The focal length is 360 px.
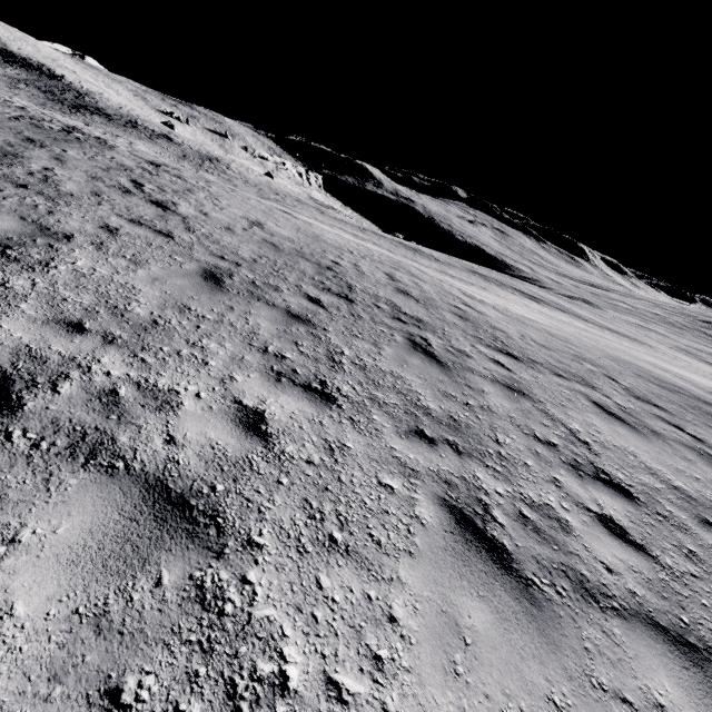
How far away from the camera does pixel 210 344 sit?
4.50 metres

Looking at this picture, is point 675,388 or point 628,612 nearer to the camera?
point 628,612

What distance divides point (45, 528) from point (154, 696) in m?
1.13

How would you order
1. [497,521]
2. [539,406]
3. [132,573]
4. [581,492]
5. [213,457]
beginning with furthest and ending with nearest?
[539,406]
[581,492]
[497,521]
[213,457]
[132,573]

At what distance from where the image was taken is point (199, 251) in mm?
7441

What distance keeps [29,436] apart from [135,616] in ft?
5.19

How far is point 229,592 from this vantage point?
82.0 inches

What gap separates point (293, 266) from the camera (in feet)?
29.1

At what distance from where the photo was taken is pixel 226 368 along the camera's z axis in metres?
4.16

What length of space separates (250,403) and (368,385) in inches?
69.2

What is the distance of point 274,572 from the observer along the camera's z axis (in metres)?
2.27

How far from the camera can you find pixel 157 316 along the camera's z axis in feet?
15.3

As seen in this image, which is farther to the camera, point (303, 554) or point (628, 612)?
point (628, 612)

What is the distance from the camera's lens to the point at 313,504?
2850 mm

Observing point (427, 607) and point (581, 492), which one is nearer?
point (427, 607)

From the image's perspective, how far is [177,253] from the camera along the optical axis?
695 centimetres

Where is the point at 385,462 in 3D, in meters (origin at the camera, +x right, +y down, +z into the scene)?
(0.30, 1.08, 3.63)

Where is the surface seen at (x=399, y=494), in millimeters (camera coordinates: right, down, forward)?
(405, 1277, 3283)

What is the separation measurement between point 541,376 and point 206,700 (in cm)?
790

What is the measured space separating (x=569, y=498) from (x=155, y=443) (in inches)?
173

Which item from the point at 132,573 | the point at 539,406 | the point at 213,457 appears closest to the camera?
the point at 132,573

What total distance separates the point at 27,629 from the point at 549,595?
11.0 feet

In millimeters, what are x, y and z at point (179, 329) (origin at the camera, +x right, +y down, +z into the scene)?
(-2256, -334, 4555)
